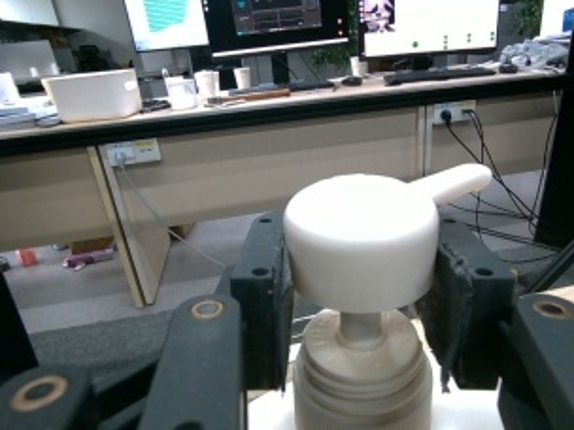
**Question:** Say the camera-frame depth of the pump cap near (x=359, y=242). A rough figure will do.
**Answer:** 8 centimeters

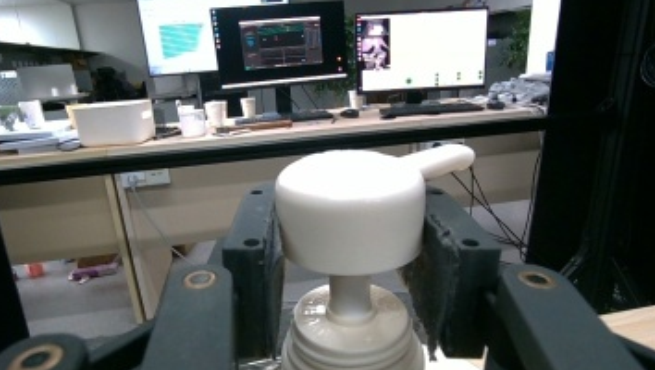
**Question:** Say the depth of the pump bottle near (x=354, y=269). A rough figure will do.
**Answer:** 9 centimeters

